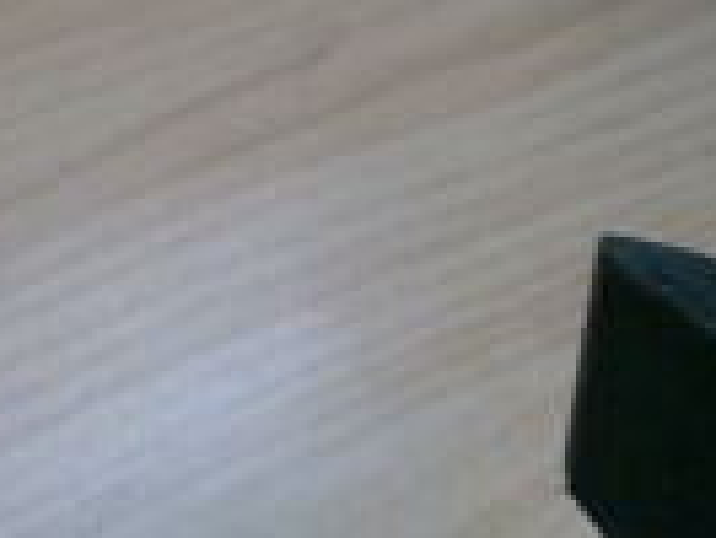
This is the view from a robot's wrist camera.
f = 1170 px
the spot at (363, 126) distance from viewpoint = 25.0 cm
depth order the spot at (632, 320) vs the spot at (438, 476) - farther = The spot at (438, 476)
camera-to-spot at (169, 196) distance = 22.4 cm
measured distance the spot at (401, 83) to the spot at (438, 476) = 9.5 cm
